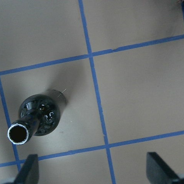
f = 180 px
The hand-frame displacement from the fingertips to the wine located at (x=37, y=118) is 7.2 centimeters left, 1.0 centimeters up and 10.1 centimeters forward.
